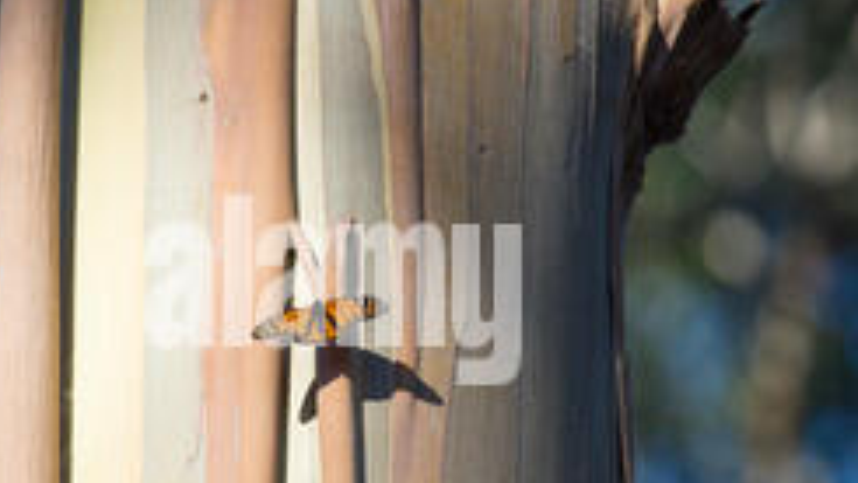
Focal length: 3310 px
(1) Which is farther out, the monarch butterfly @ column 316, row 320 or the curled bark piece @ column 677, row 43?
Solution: curled bark piece
